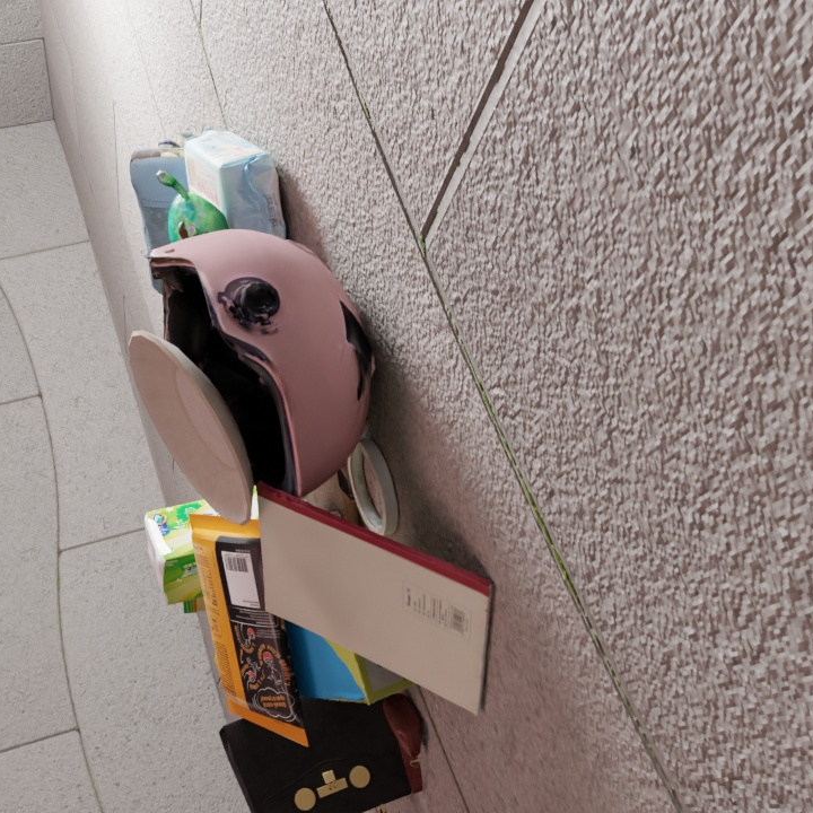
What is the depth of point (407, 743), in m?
1.026
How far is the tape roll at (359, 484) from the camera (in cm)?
95.1
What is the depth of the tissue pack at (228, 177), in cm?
106.7
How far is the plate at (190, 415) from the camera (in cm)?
88.6
